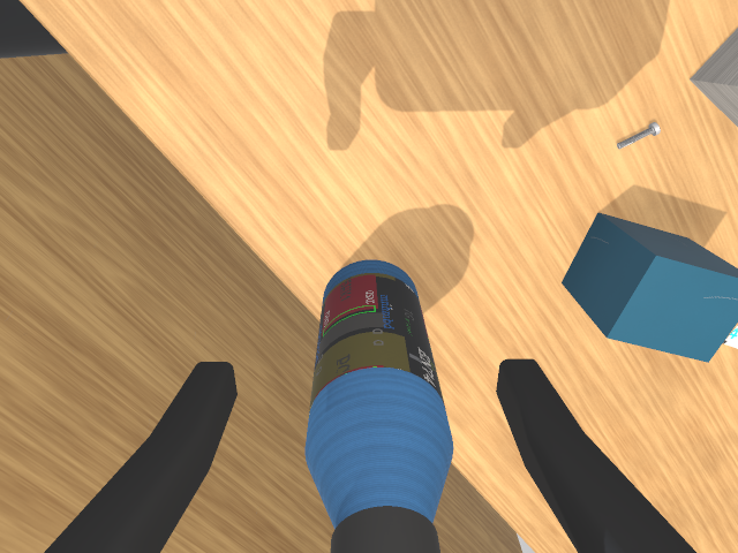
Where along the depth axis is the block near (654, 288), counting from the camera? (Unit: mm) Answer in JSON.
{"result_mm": 197}

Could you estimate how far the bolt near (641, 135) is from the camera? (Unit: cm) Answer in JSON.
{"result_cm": 21.5}

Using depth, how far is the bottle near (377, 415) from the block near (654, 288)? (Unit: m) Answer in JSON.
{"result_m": 0.129}

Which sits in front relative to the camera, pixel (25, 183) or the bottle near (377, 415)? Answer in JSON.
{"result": "bottle near (377, 415)"}

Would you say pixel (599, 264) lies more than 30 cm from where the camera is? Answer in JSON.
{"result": false}

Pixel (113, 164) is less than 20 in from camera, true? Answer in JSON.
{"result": false}

